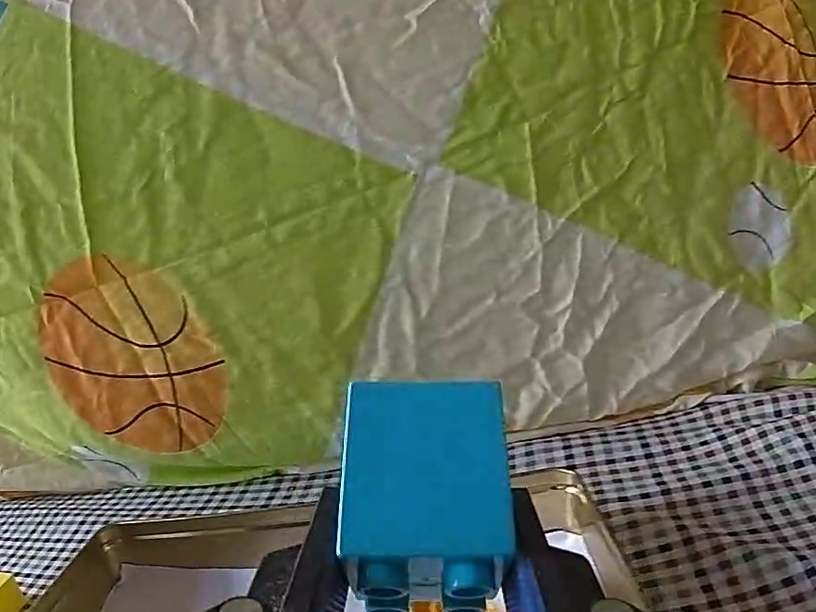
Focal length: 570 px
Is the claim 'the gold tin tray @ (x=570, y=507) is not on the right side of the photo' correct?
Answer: No
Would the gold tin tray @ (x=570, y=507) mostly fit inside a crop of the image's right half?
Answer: Yes
